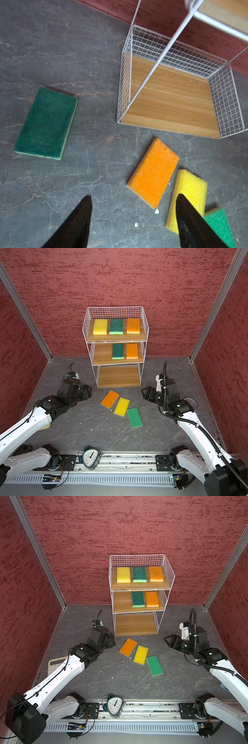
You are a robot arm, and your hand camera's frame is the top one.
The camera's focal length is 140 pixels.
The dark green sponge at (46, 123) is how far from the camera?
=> I'd estimate 24.7 cm.
